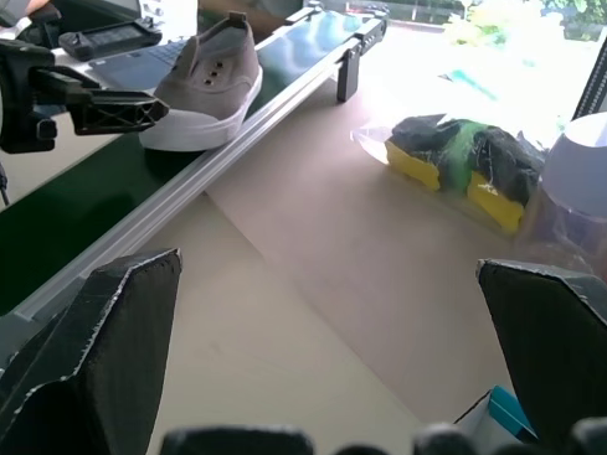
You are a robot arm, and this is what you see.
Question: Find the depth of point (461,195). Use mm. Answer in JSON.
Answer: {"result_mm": 397}

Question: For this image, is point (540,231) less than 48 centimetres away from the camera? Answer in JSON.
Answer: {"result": true}

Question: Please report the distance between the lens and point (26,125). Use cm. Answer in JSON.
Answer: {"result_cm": 29.0}

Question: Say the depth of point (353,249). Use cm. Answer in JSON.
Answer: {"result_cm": 38.0}

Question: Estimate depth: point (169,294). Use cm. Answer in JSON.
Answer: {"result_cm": 9.5}

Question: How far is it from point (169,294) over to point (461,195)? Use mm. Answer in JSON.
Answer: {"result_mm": 341}

